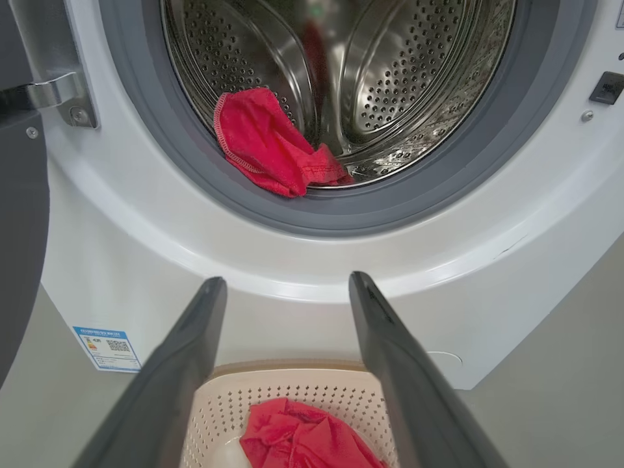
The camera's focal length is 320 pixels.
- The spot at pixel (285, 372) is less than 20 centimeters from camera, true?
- No.
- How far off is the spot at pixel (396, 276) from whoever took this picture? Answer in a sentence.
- The spot at pixel (396, 276) sits about 35.1 centimeters away.
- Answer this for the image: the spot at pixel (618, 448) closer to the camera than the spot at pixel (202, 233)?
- No.
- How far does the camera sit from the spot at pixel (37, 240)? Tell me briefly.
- Somewhere near 21.1 centimeters.
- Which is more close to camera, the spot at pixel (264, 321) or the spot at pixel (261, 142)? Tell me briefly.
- The spot at pixel (261, 142), I think.
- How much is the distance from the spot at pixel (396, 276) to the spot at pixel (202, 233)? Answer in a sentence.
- The distance is about 20.8 centimeters.
